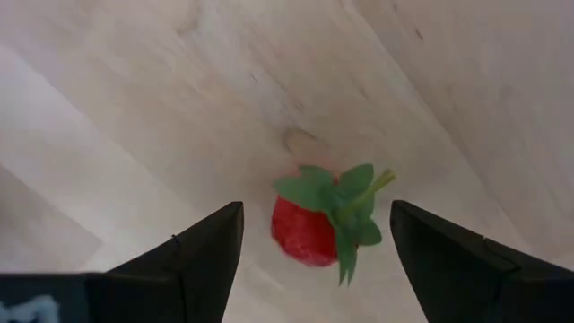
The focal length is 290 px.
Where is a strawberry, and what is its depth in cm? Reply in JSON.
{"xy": [316, 222], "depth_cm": 9.0}
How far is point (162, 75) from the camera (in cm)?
9.7
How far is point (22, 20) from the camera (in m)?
0.092
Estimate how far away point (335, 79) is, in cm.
9.5
